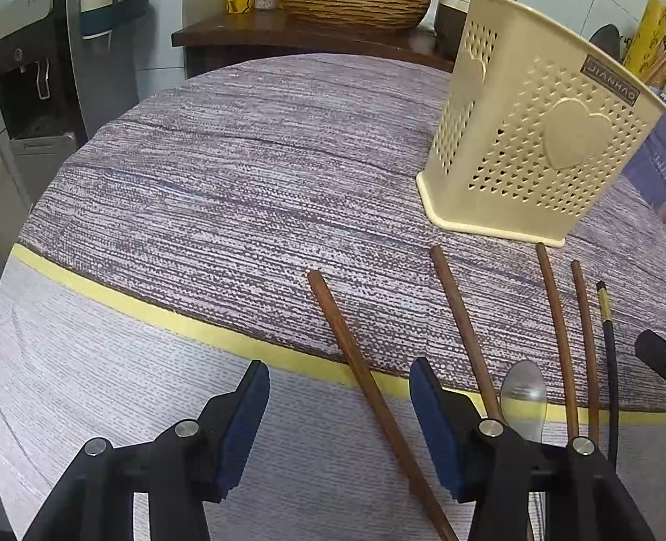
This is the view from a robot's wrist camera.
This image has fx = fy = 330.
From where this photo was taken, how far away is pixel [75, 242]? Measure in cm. Close to 17.0 cm.
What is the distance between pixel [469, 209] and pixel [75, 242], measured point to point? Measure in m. Estimated: 0.268 m.
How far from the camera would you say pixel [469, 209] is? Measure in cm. Maybe 20.6 cm.
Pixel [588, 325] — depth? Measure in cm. About 17.9 cm from the camera.
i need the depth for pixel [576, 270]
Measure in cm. 21.1 cm, roughly.
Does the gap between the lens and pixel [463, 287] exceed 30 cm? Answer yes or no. No.
